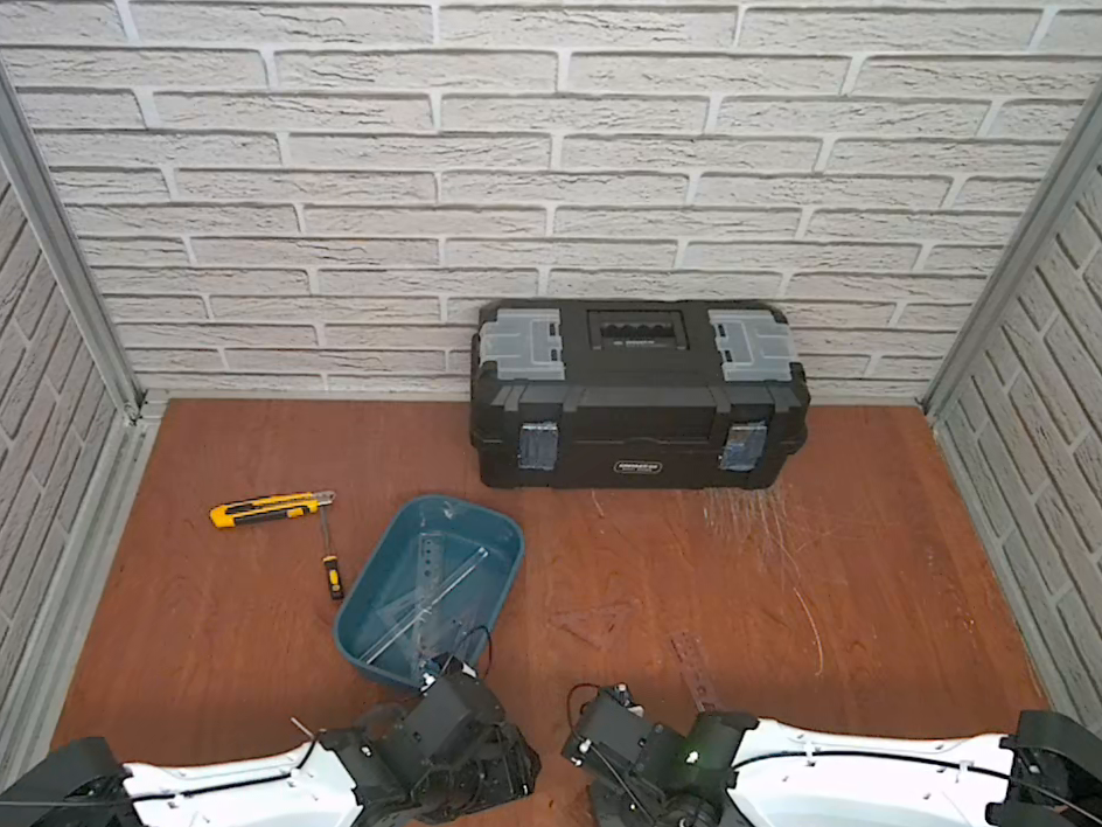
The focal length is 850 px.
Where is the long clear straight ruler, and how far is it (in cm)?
(473, 562), 105.1 cm
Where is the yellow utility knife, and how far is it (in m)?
(248, 511), 1.089 m
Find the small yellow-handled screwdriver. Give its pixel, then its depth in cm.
(330, 561), 105.0 cm
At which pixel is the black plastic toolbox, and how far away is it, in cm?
(574, 395), 100.1 cm
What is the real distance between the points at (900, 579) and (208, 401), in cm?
97.1
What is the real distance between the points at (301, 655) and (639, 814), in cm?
43.4
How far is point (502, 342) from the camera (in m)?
1.064
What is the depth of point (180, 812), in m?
0.485
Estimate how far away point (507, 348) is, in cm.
105.4
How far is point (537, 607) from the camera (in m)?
1.019
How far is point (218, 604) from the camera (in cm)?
101.6
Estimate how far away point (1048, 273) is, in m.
1.034
